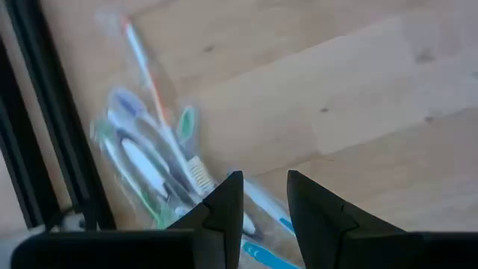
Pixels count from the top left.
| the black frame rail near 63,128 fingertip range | 22.1 cm |
